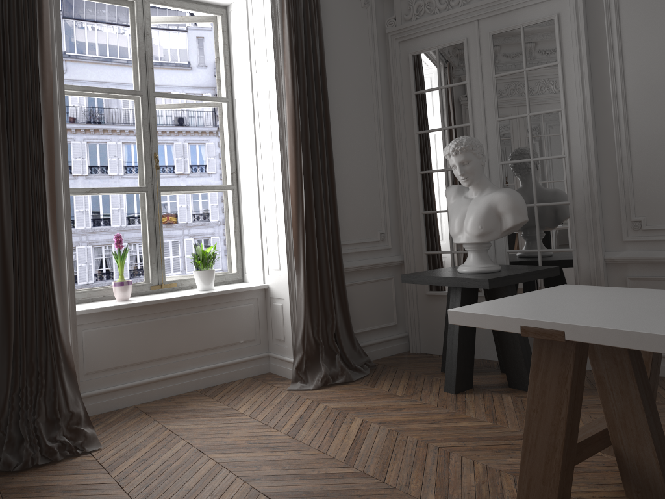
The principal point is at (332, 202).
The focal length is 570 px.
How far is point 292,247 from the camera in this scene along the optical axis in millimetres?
4282

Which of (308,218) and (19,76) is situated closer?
(19,76)

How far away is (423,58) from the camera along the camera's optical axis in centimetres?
475

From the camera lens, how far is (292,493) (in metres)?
2.47

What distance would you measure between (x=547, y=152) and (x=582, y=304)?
203 cm

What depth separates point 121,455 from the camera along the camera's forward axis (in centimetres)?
301

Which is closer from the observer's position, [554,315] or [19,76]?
[554,315]

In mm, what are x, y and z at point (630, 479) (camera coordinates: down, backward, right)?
(1074, -2233, 1161)

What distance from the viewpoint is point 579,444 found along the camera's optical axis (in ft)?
7.46

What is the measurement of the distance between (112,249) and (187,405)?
3661 mm

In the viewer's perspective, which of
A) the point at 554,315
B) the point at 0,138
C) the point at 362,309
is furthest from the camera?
the point at 362,309

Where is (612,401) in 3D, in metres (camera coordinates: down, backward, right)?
(0.79, -2.28, 1.11)

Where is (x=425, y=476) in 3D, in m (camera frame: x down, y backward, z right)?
(1.21, -2.54, 0.41)

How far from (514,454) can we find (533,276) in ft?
4.21

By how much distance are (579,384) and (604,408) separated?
0.31m

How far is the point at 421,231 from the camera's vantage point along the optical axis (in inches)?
187

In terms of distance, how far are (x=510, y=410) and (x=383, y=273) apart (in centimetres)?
176

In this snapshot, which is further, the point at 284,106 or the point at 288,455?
the point at 284,106

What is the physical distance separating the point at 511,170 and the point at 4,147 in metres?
3.35

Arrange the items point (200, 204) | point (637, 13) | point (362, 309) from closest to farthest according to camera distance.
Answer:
point (637, 13), point (362, 309), point (200, 204)

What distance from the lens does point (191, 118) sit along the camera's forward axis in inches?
296

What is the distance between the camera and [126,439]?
128 inches

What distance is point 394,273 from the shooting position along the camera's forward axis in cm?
491
